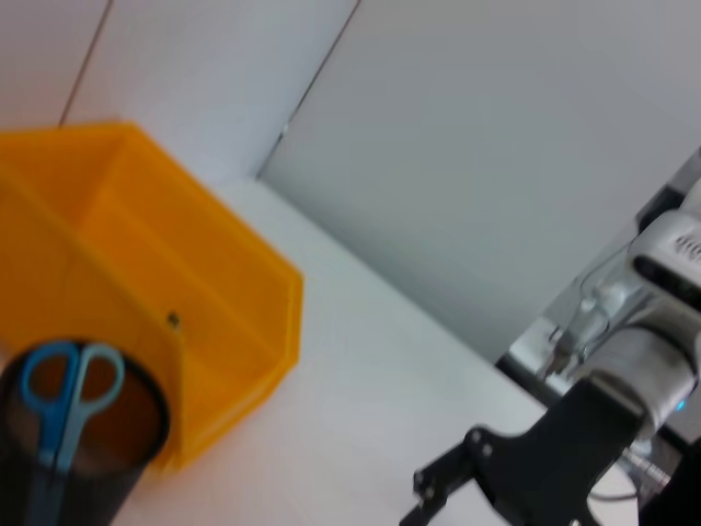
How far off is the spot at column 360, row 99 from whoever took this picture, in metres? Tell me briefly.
In camera coordinates, the spot at column 360, row 99 has a depth of 0.794 metres.
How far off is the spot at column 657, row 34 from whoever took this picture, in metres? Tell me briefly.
In camera coordinates, the spot at column 657, row 34 has a depth of 0.658 metres.
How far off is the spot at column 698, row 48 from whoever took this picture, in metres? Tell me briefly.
In camera coordinates, the spot at column 698, row 48 has a depth of 0.652 metres.
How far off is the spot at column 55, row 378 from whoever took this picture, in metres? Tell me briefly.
In camera coordinates, the spot at column 55, row 378 has a depth of 0.350 metres.
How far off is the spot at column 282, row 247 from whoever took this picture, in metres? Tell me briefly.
In camera coordinates, the spot at column 282, row 247 has a depth of 0.747 metres.
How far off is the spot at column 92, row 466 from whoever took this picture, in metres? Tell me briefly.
In camera coordinates, the spot at column 92, row 466 has a depth of 0.386 metres.
